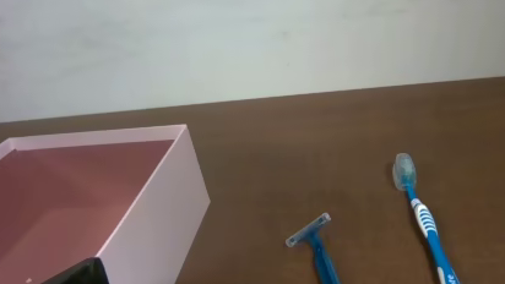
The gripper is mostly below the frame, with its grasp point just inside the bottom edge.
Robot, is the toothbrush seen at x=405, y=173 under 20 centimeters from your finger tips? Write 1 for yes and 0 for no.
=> 0
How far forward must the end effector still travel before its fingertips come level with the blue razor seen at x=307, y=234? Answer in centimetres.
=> 20.7 centimeters.
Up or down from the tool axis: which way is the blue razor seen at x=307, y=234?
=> Down.
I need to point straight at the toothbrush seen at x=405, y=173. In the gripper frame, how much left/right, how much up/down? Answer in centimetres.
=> 10.1 centimeters to the right / 12.4 centimeters down.
